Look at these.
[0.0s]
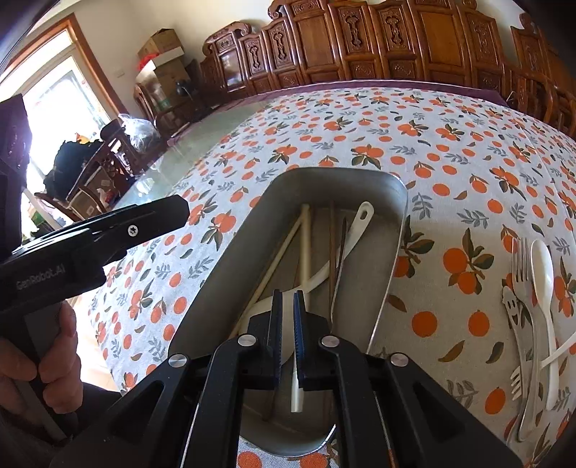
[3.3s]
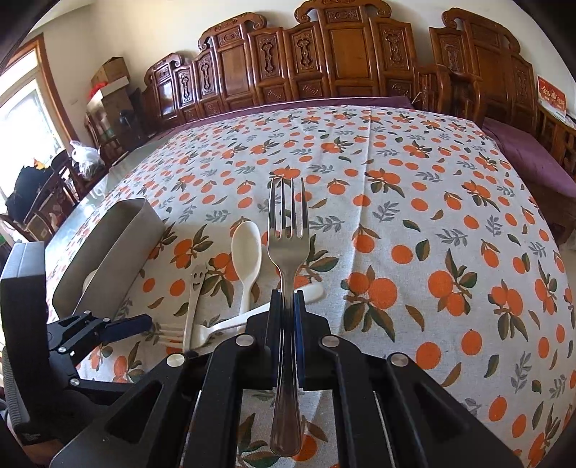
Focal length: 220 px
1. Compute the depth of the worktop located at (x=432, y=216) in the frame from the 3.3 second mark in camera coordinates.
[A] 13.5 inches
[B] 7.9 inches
[B]
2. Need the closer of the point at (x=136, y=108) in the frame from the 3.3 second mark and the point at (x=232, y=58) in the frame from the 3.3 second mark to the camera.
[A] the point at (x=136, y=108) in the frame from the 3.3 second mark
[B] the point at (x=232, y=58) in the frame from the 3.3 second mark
[B]
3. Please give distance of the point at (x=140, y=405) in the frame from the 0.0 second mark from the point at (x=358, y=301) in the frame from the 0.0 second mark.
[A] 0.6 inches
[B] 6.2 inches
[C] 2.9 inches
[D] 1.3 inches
[B]
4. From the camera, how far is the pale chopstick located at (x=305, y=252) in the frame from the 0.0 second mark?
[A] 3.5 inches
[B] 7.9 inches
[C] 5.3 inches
[B]
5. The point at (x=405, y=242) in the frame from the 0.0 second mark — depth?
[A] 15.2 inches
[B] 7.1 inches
[B]
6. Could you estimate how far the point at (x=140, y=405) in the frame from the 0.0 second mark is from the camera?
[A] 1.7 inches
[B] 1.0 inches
[A]
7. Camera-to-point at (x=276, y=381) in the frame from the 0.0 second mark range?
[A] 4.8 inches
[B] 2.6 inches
[B]
